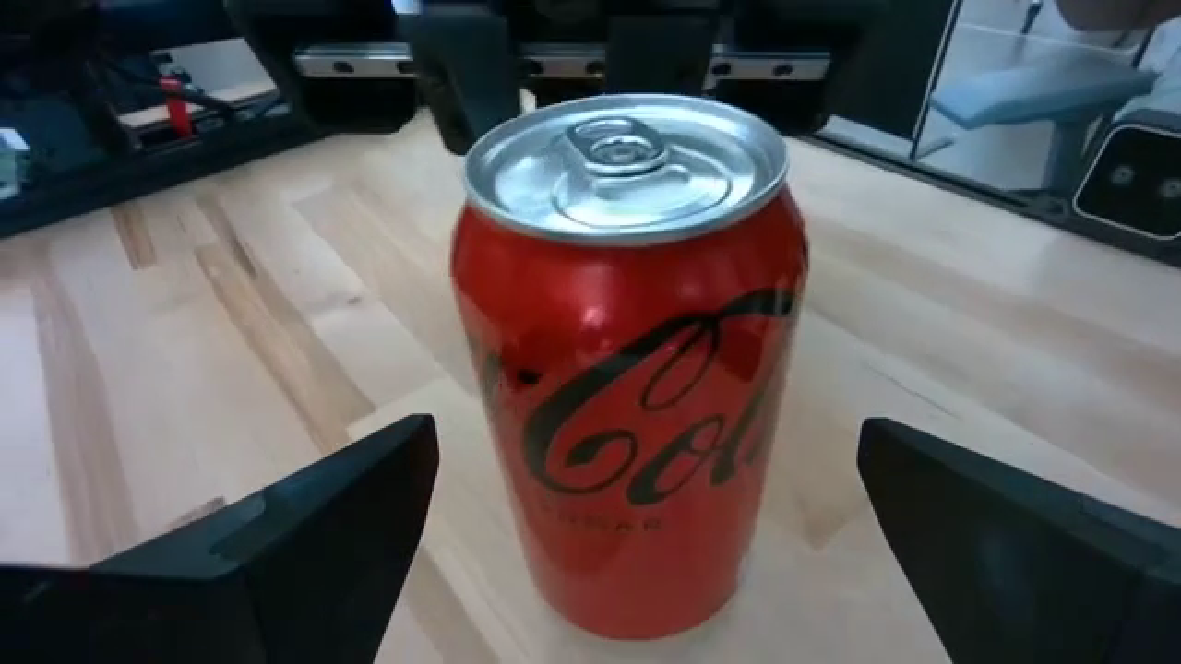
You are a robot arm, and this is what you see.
### Verify: width of the can > 40 mm? True or false?
True.

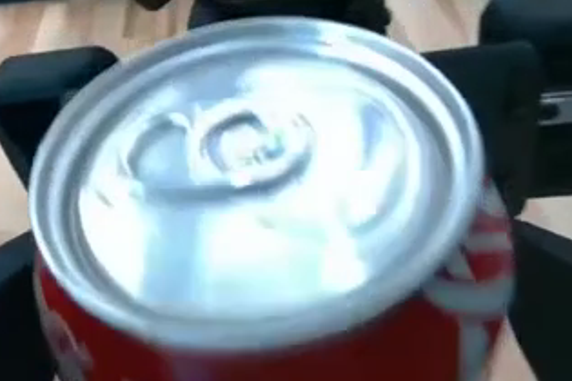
### Verify: width of the silver lid > 130 mm? True or false?
False.

